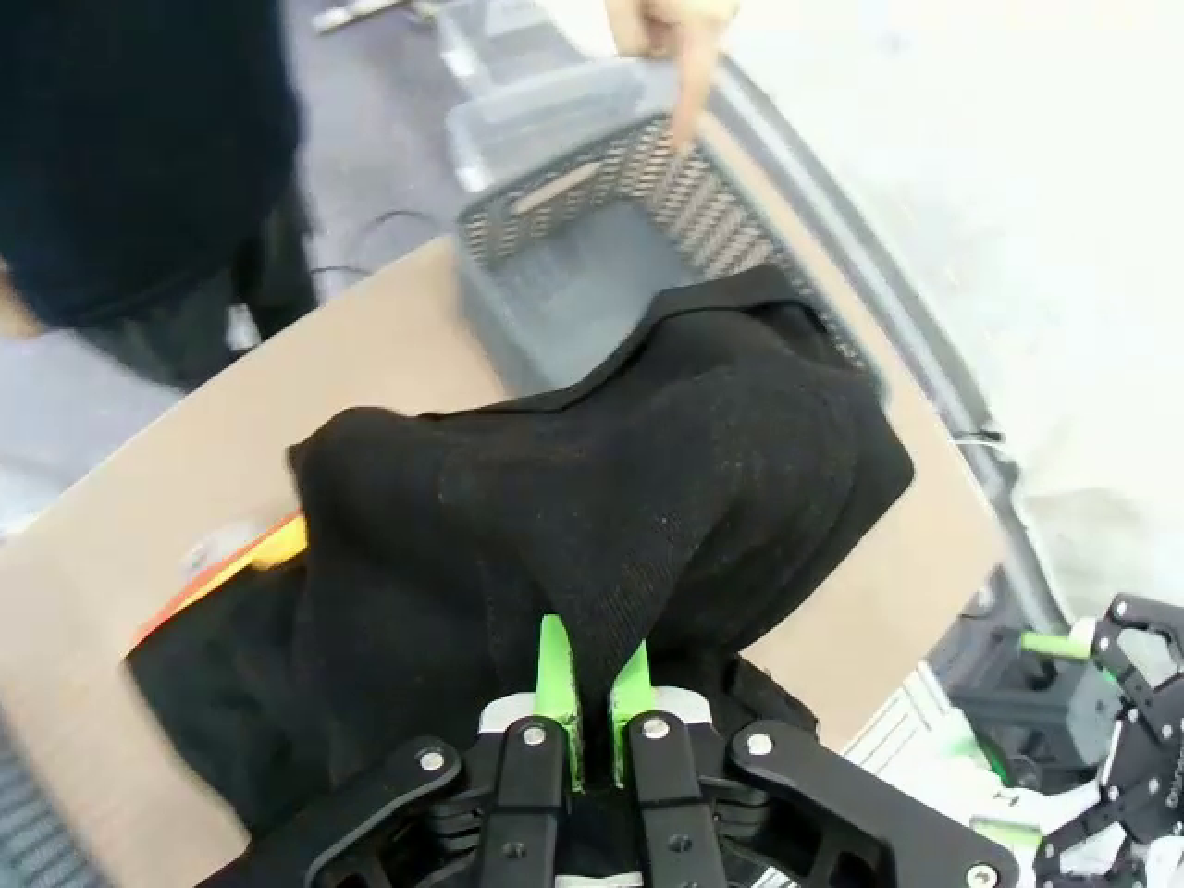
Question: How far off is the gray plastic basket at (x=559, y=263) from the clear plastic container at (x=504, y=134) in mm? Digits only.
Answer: 1140

